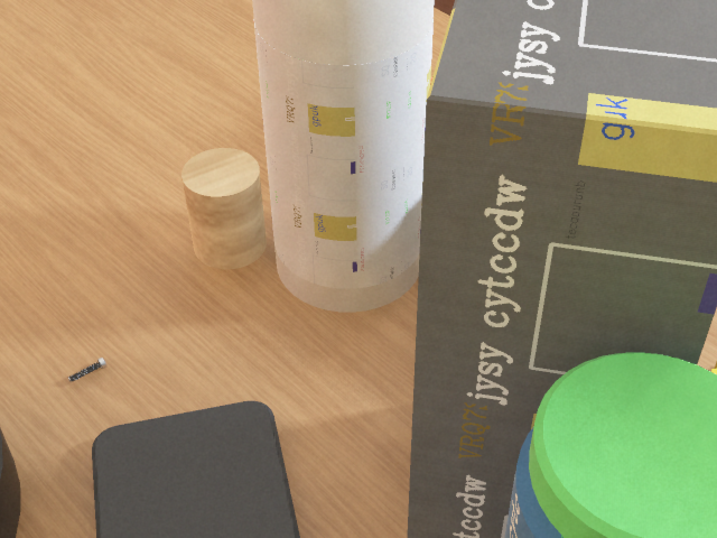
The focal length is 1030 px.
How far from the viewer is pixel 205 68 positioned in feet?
1.971

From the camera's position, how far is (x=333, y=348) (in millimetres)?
446

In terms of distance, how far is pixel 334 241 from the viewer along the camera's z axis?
0.432 meters

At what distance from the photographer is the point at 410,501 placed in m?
0.347

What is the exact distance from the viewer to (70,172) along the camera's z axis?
1.752 feet

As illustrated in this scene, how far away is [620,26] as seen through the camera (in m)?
0.253

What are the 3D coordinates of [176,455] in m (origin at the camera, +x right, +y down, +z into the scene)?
(-0.070, 0.071, 0.397)

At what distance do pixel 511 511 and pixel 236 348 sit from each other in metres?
0.206

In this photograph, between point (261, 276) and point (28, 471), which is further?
point (261, 276)

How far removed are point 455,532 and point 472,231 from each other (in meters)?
0.140

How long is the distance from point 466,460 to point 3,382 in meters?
0.213

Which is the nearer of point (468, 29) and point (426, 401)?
point (468, 29)

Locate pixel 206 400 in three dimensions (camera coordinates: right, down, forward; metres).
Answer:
(-0.062, 0.054, 0.427)

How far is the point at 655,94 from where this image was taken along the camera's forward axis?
0.232 m

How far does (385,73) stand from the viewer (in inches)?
14.86

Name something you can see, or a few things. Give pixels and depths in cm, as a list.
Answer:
- cylinder [225,207]: 45.6 cm

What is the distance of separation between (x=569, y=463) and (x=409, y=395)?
0.193 metres

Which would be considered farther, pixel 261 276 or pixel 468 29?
pixel 261 276
